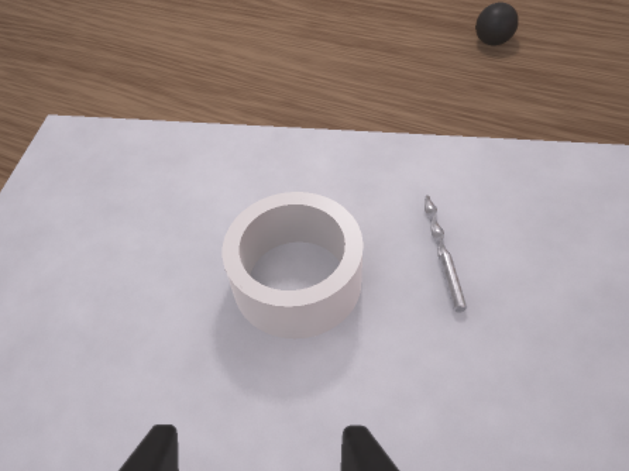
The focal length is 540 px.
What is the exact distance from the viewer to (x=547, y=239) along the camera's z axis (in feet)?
1.445

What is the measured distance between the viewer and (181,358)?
1.282 ft

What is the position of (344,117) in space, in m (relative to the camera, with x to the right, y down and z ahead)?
(0.028, -0.114, 0.541)

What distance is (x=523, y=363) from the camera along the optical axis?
380mm

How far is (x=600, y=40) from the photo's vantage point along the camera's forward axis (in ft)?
1.923

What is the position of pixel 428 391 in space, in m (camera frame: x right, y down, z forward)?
(0.075, 0.105, 0.370)

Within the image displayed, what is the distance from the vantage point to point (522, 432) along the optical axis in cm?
35.2

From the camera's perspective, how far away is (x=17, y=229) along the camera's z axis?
47.5cm

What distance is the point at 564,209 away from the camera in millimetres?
457

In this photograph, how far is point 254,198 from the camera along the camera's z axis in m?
0.482

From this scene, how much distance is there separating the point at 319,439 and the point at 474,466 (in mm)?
96

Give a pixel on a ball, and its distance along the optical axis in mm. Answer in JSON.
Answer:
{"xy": [497, 24], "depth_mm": 562}
